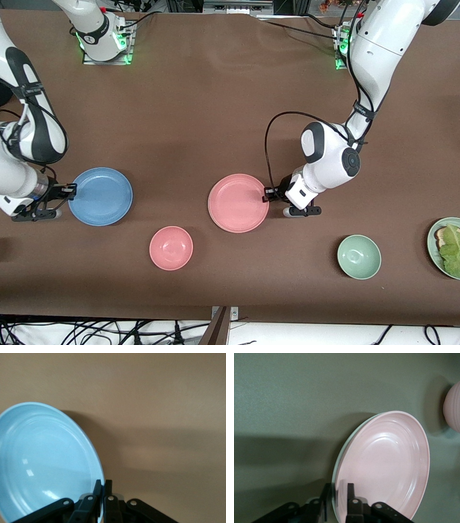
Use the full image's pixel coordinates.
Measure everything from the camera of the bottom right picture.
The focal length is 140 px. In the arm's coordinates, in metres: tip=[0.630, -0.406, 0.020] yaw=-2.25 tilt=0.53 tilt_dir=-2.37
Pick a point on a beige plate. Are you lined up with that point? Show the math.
Beige plate: at (336, 469)
Spot straight below the gripper: (336, 489)
Gap right in the image ≈ 0.000 m
Gap up in the image ≈ 0.024 m
Image right, in the arm's axes = (cos(yaw), sin(yaw)) = (cos(-2.25), sin(-2.25)) = (-0.628, -0.778)
Image up, in the arm's axes = (-sin(yaw), cos(yaw)) = (0.778, -0.628)
Move = gap right · image right + gap up · image up = 0.000 · (-0.628, -0.778) + 0.024 · (0.778, -0.628) = (0.019, -0.015) m
Goal = tip + move = (0.630, -0.406) + (0.019, -0.015) = (0.649, -0.421) m
Length of the move = √(0.019² + (-0.015)²) = 0.024 m
Lined up (within 0.02 m)? 0.024 ≥ 0.02, so no
